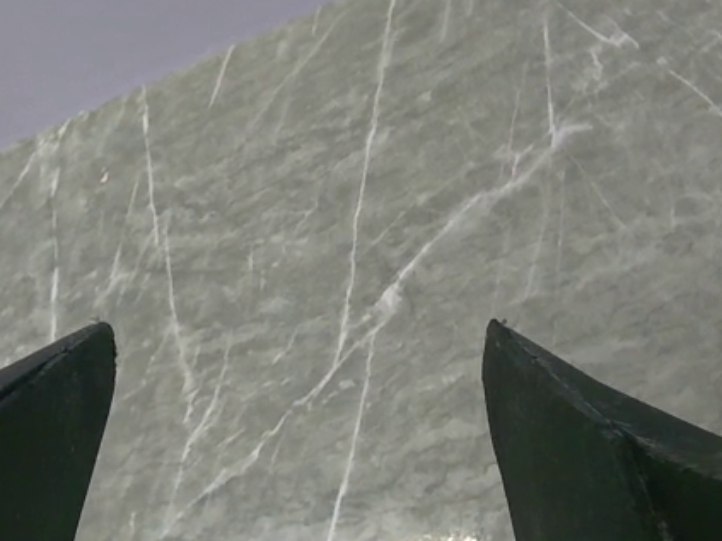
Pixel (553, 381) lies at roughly 11 cm from the camera.
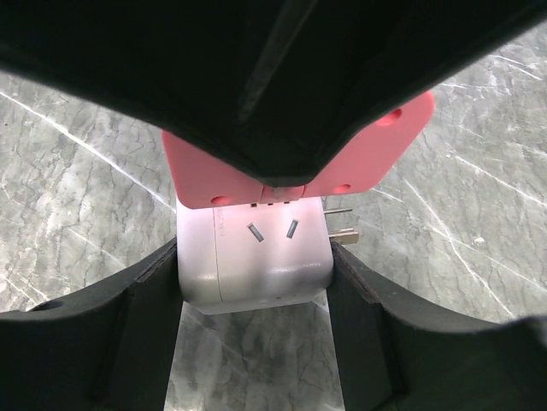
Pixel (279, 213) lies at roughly 13 cm from the camera.
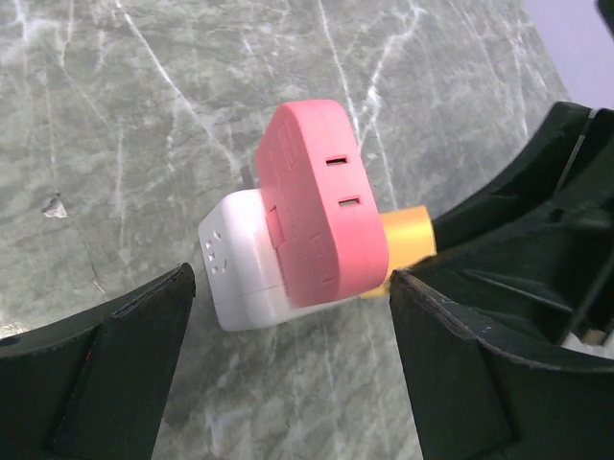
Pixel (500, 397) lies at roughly 6 cm from the camera.
